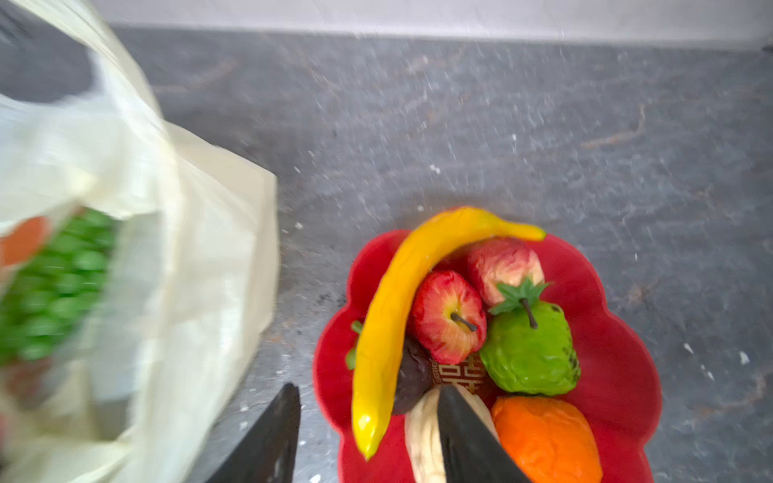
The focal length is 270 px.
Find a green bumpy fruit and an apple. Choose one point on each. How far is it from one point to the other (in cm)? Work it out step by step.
Green bumpy fruit: pixel (530, 358), depth ≈ 19.3 cm
Apple: pixel (447, 323), depth ≈ 20.1 cm
Difference across the image ≈ 6.1 cm
Depth difference = 20.1 − 19.3 = 0.8 cm
Straight-line distance = √(difference across the image² + depth difference²) = √(6.1² + 0.8²) = 6.2 cm
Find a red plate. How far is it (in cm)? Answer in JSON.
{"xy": [616, 395], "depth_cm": 21.0}
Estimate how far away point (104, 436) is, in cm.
23.8
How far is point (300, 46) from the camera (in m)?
0.398
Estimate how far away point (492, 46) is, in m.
0.390
